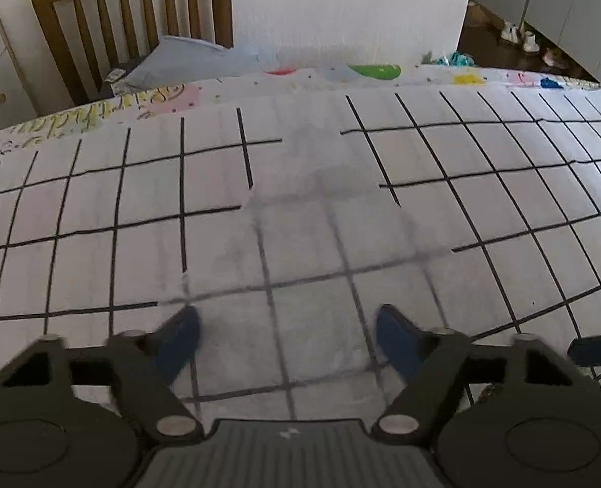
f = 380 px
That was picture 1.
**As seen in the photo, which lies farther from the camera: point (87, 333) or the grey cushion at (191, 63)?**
the grey cushion at (191, 63)

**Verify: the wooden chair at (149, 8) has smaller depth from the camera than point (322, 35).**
yes

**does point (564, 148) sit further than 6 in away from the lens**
yes

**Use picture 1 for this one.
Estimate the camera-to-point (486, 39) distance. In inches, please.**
76.0 in

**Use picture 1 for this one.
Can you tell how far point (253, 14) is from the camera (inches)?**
32.2 in

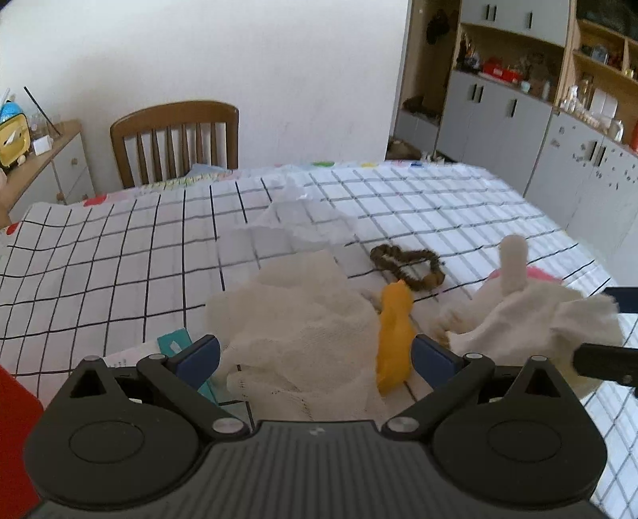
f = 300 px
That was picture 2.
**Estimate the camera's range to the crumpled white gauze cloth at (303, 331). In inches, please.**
7.0 in

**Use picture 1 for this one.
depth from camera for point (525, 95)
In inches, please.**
10.8 in

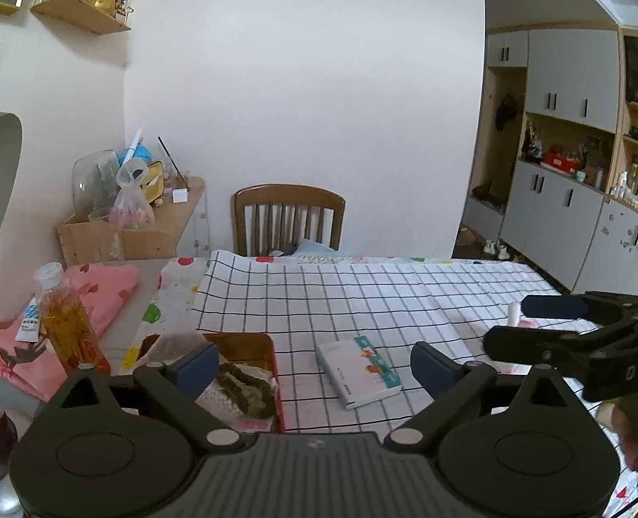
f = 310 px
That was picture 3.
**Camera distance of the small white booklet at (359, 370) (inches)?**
16.5 in

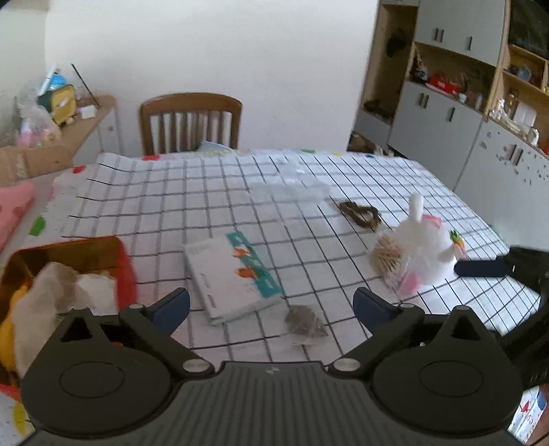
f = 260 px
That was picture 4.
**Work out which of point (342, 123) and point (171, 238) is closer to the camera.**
point (171, 238)

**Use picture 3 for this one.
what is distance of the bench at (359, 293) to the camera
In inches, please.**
25.1 in

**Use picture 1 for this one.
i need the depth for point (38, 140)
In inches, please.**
9.1 in

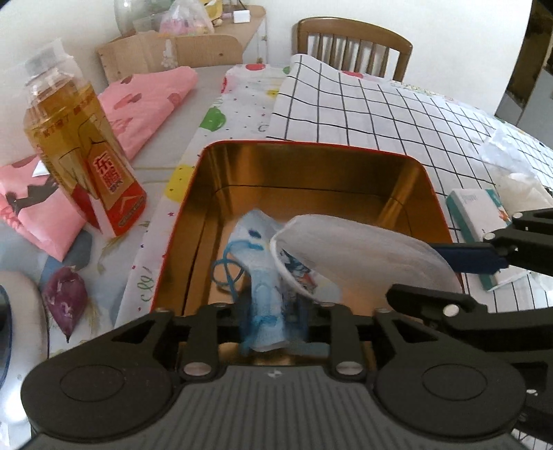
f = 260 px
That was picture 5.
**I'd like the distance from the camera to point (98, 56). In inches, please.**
15.9 in

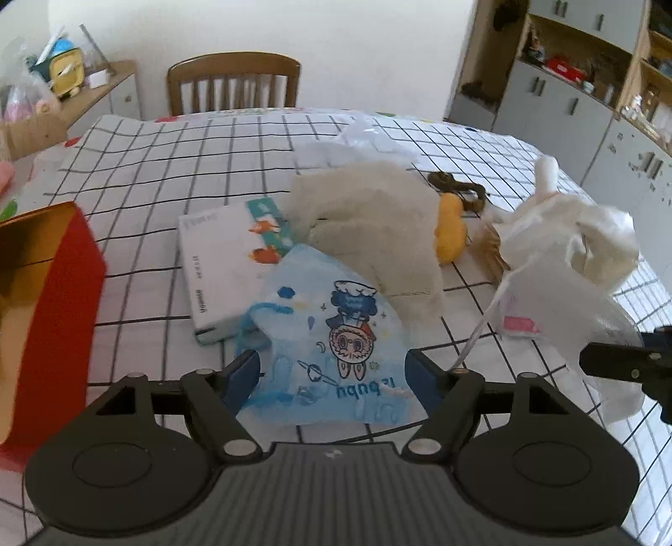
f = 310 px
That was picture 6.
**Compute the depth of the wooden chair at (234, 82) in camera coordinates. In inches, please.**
35.7 in

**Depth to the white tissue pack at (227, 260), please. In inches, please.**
8.1 in

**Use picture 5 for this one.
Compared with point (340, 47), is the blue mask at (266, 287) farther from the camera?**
no

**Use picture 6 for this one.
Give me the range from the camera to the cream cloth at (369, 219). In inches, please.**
8.6 in

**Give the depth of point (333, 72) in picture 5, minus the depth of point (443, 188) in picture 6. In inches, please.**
2.3 in

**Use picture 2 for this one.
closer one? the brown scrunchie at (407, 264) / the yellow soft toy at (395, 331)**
the yellow soft toy

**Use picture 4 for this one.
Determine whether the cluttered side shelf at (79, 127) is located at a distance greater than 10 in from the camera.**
yes

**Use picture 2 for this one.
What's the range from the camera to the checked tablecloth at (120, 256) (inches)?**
11.3 in

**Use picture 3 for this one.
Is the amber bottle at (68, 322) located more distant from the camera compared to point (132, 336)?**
no

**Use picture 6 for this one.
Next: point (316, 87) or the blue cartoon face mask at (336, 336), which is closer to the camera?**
the blue cartoon face mask at (336, 336)

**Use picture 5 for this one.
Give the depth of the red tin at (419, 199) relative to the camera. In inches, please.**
7.5 in

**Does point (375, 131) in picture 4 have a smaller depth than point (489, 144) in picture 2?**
no

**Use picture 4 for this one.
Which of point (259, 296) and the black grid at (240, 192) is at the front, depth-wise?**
point (259, 296)

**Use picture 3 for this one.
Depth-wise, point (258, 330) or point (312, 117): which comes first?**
point (258, 330)

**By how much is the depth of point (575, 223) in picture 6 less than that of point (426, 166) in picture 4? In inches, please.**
77.5 in

